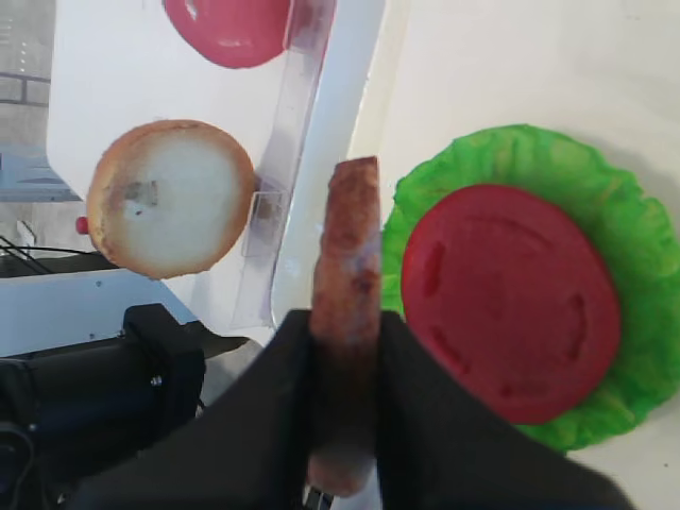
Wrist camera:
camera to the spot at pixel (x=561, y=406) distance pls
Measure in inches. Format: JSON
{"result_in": 6.8}

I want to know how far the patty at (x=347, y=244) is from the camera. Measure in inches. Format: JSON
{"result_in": 4.4}

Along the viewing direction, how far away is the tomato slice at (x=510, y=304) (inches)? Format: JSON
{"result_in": 7.2}

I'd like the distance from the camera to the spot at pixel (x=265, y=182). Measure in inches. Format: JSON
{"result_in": 12.7}

